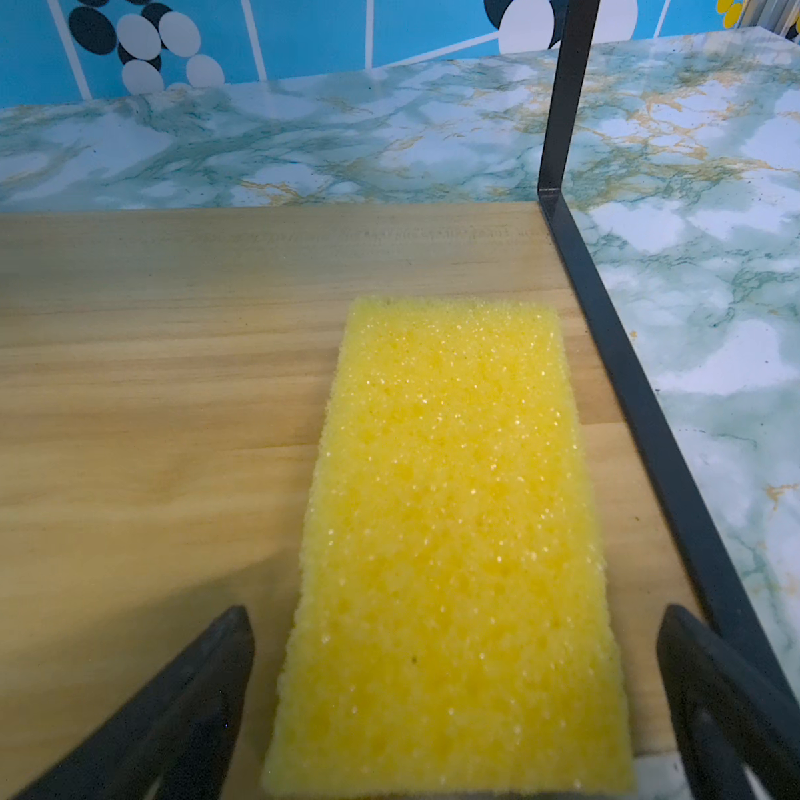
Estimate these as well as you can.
| hand-cam up/down offset from the gripper's centerline to the black frame rail @ <637, 387> | Up: 0.014m |
| the black frame rail @ <637, 387> left/right of gripper | Right |
| TCP to the black frame rail @ <637, 387> along tool axis | 0.073m |
